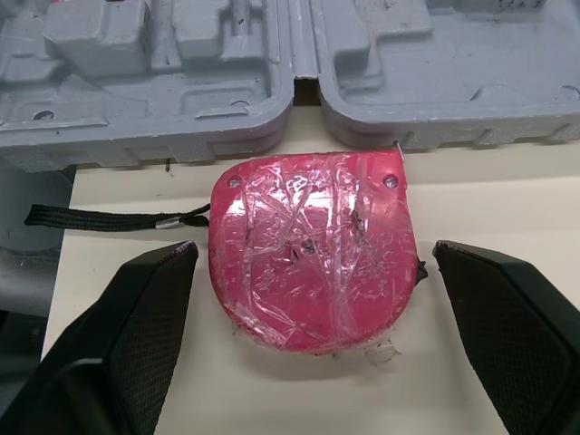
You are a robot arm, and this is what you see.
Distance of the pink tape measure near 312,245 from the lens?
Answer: 90 mm
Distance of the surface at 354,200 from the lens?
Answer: 94 mm
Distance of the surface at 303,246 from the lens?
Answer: 90 mm
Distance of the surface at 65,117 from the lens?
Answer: 123 mm
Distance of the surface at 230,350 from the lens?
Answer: 97 mm
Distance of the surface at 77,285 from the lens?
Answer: 105 mm
